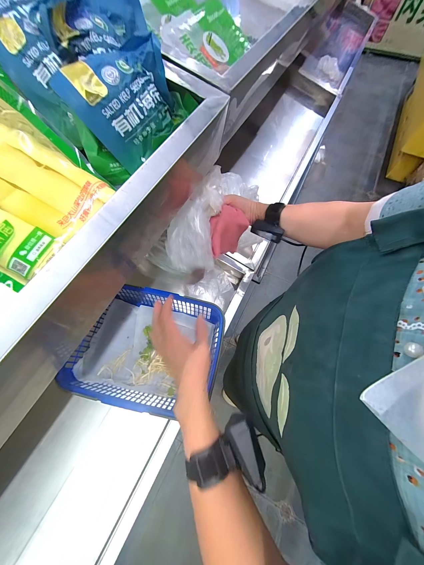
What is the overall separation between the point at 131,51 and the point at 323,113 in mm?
1410

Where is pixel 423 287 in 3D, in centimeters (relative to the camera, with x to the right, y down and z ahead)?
(15.7, 0.4, 14.9)

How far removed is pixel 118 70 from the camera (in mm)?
216

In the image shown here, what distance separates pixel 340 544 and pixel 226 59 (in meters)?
0.62

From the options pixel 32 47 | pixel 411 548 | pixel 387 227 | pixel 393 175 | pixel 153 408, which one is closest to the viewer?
pixel 411 548

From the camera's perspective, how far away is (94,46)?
218 mm

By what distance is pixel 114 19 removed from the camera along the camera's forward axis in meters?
0.24

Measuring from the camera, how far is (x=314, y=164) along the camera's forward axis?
1.33 m

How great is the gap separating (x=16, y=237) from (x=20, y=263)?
0.077 ft

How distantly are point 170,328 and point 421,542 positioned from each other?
0.927ft

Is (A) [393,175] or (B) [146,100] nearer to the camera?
(B) [146,100]

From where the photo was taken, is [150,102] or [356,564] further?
[150,102]

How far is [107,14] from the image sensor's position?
0.757ft

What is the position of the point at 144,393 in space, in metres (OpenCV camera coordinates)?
(-0.164, 0.271, 0.490)

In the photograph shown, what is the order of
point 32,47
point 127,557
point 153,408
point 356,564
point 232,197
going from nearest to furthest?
point 356,564
point 32,47
point 153,408
point 232,197
point 127,557

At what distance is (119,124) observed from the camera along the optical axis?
237mm

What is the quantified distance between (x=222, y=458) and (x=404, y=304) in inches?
10.27

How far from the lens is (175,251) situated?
1.389 feet

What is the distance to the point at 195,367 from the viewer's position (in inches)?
11.57

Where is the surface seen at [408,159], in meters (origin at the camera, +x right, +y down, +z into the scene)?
(1.687, -1.052, 1.721)

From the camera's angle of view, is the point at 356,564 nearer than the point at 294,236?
Yes

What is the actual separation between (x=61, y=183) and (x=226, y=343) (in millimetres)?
1294

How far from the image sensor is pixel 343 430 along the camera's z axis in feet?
0.46
